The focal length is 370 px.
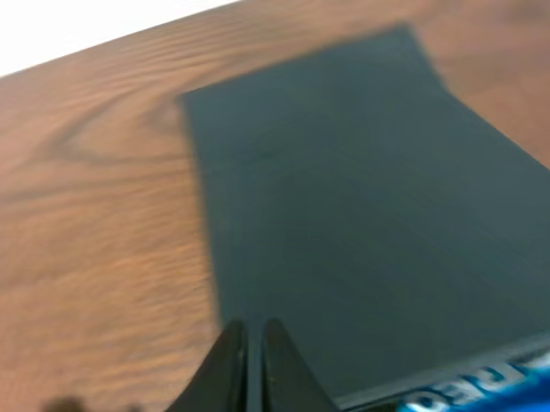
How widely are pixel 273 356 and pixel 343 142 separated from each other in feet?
0.728

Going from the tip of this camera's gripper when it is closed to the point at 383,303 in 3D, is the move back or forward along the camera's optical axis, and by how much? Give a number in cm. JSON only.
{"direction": "forward", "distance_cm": 9.6}

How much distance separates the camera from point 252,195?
10.30 inches

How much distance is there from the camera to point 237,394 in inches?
2.46

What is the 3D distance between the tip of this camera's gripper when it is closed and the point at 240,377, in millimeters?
29

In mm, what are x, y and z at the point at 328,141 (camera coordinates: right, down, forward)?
(39, -48, 278)

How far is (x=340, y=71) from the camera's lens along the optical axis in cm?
30.3

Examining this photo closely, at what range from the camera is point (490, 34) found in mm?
304

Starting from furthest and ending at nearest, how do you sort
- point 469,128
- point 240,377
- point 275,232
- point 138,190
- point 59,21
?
point 59,21, point 138,190, point 469,128, point 275,232, point 240,377

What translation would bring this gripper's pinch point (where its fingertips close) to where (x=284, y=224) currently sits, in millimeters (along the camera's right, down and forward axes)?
(13, -22, 147)

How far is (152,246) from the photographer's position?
10.54 inches

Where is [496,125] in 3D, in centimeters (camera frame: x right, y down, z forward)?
(16.0, -5.8, 27.7)

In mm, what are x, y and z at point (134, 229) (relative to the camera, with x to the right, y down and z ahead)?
(-106, 18, 273)

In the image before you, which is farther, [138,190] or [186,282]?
[138,190]

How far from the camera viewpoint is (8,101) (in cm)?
32.6

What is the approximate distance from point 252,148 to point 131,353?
17.0 cm

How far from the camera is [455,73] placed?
0.295 meters

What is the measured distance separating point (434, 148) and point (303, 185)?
3.59 inches

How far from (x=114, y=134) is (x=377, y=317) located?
24.8 centimetres

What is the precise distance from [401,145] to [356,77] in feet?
0.246

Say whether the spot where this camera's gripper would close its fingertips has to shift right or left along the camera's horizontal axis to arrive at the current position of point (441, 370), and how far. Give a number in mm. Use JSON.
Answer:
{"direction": "right", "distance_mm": 78}

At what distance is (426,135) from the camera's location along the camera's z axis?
26.3 cm

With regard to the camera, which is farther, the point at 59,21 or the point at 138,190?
the point at 59,21

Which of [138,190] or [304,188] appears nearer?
[304,188]

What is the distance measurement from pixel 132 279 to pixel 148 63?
192 millimetres

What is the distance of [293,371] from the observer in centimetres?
6.6

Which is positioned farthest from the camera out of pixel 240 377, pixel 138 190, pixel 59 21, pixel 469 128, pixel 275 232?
pixel 59 21
